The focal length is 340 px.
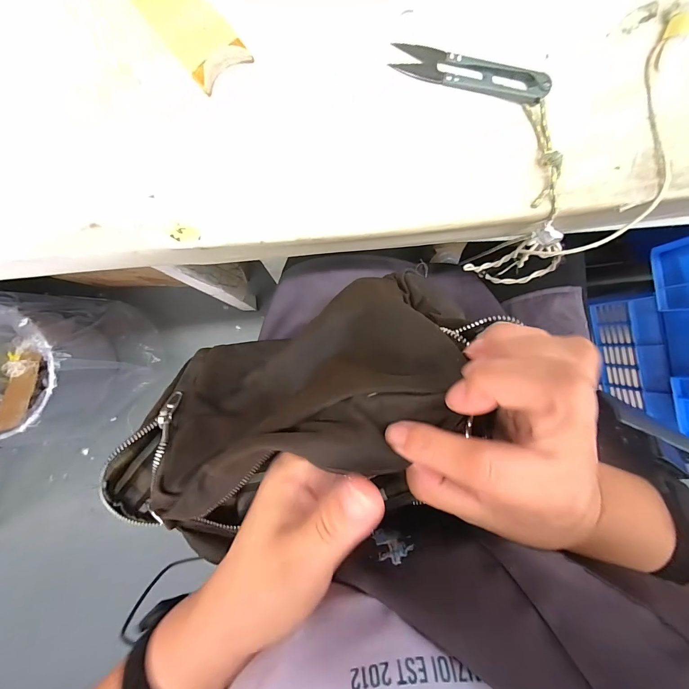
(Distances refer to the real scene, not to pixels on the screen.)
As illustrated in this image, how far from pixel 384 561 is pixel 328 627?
0.133 feet

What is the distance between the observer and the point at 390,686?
0.126 meters

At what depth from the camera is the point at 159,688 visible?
0.528 feet

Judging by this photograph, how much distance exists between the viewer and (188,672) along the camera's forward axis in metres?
0.159

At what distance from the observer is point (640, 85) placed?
233 mm

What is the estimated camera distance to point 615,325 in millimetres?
730

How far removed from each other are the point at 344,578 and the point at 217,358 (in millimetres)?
196

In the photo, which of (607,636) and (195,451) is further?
(195,451)

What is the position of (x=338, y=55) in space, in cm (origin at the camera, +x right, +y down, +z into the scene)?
(-0.4, -18.1, 21.1)

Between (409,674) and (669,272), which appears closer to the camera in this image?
(409,674)

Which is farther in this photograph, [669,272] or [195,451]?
[669,272]

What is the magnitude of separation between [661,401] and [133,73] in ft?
2.934

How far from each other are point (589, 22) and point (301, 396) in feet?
1.047

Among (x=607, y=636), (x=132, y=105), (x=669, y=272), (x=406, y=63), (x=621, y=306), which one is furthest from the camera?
(x=621, y=306)

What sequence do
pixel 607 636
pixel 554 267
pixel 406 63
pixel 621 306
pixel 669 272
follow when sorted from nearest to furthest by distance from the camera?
pixel 607 636, pixel 406 63, pixel 554 267, pixel 669 272, pixel 621 306

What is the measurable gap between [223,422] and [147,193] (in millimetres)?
150

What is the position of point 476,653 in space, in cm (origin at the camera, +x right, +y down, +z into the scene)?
(5.2, 12.1, 13.2)

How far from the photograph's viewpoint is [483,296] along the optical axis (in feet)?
1.288

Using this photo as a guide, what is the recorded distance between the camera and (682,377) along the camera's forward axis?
601 mm

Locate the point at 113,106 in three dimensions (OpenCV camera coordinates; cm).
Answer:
(-12.5, -12.8, 18.2)

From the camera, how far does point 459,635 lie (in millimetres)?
138

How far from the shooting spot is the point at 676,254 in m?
0.582

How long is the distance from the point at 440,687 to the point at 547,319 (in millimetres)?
328
